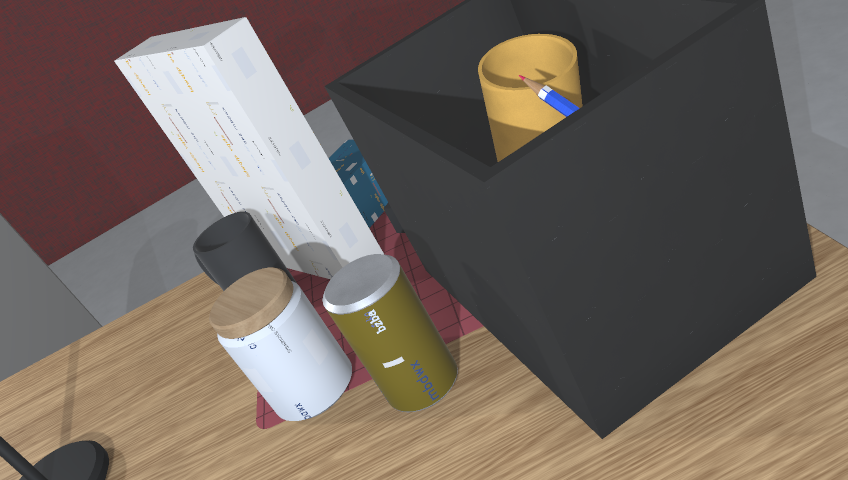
The spot at (294, 162) or the jar at (281, 344), farther from camera?
The spot at (294, 162)

The spot at (696, 66) or the spot at (762, 354), farther from camera?
The spot at (762, 354)

The can at (391, 332) or the box at (249, 142), farther from camera?
The box

The spot at (657, 77) or the spot at (799, 278), farther from camera?
The spot at (799, 278)

The spot at (340, 129) or the spot at (365, 127), farther from camera?
The spot at (340, 129)

Distance from the spot at (696, 66) to the jar at (281, 344)? [metres] Round it.
About 0.38 m

How far would I have to move to get from the can at (391, 332) to the spot at (762, 354) in a straight line? [metres] Round it.
About 0.26 m

